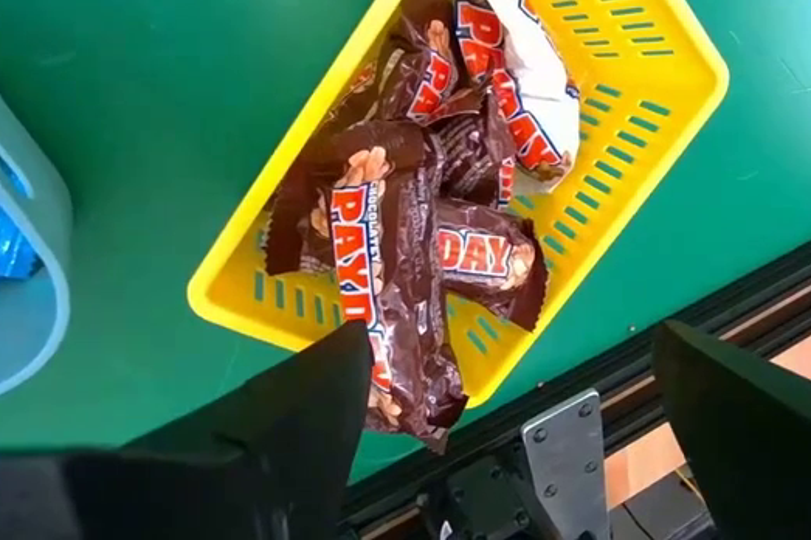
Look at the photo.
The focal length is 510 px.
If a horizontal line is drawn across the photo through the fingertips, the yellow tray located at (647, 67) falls above it.
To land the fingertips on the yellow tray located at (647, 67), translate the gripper 2.1 in to the right, 2.3 in up and 3.8 in forward.
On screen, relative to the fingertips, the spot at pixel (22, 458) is lower.
